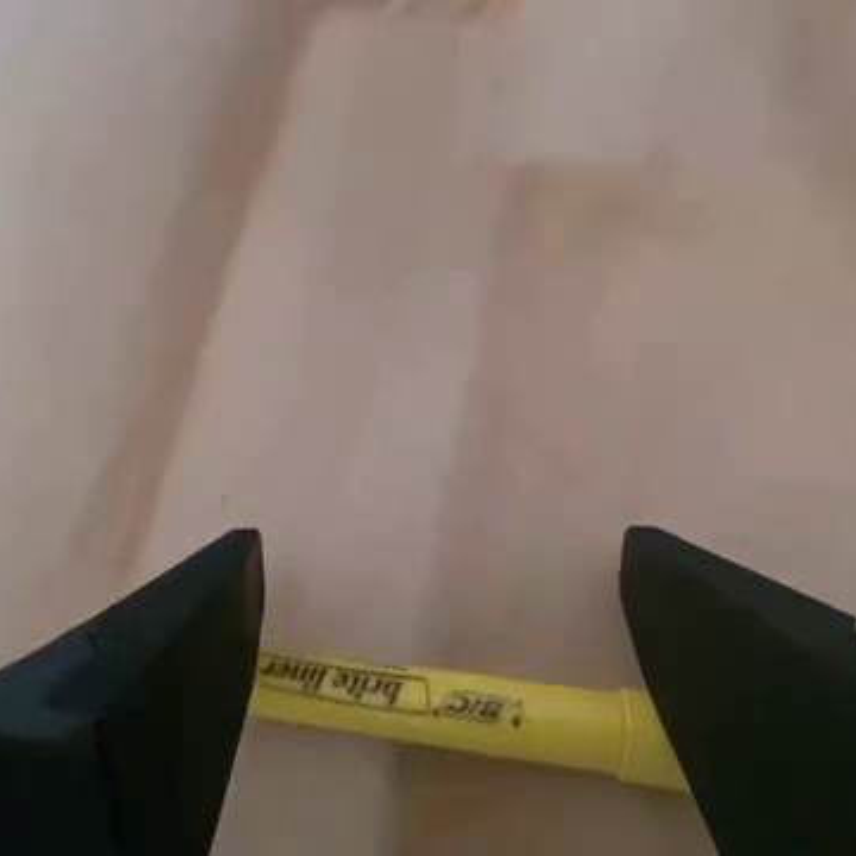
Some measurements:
I want to know the distance between the gripper fingertips and the yellow marker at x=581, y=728. (Unit: centimeters)

2.7

